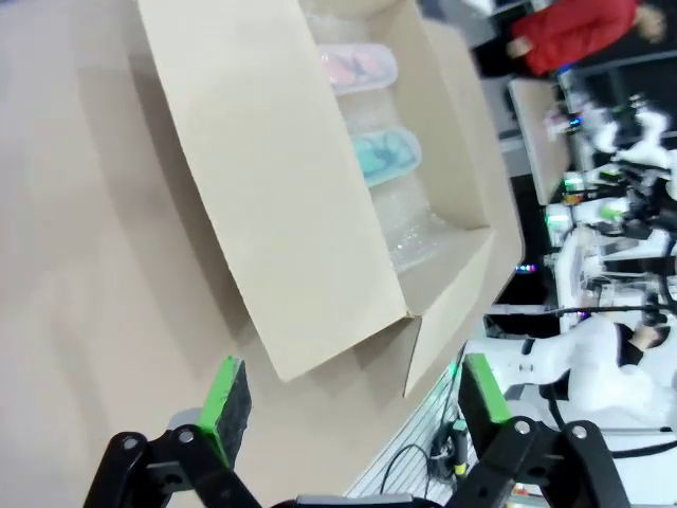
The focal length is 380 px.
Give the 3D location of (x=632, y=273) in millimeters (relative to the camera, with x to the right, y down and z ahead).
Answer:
(3275, 154, 3382)

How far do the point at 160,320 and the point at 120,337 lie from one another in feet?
0.12

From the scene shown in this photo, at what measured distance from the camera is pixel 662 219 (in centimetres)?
47.8

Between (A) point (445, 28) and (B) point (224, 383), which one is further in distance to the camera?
(A) point (445, 28)

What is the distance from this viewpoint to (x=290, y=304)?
0.953ft

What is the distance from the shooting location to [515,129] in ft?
5.62

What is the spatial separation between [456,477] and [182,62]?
1023mm

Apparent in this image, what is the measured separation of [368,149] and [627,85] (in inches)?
160.78

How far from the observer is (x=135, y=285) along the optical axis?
26.7 cm

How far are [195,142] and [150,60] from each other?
0.388 ft

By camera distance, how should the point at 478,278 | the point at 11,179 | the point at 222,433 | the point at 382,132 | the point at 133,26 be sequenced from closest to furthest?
the point at 222,433 < the point at 11,179 < the point at 133,26 < the point at 382,132 < the point at 478,278

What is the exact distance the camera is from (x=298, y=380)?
0.37m

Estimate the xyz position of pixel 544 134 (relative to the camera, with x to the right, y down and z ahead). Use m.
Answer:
(1.069, -0.647, 1.718)

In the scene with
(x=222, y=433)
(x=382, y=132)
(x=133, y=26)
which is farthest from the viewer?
(x=382, y=132)

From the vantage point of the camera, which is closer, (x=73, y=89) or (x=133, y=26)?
(x=73, y=89)

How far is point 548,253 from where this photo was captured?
1.73 metres

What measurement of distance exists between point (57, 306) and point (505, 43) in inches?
77.36

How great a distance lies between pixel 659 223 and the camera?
1.596ft

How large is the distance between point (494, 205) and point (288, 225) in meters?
0.64

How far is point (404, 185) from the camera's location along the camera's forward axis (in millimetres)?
520

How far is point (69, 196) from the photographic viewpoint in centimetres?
23.2

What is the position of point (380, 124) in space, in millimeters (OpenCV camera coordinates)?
(57, -183, 495)

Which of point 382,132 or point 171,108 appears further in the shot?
point 382,132
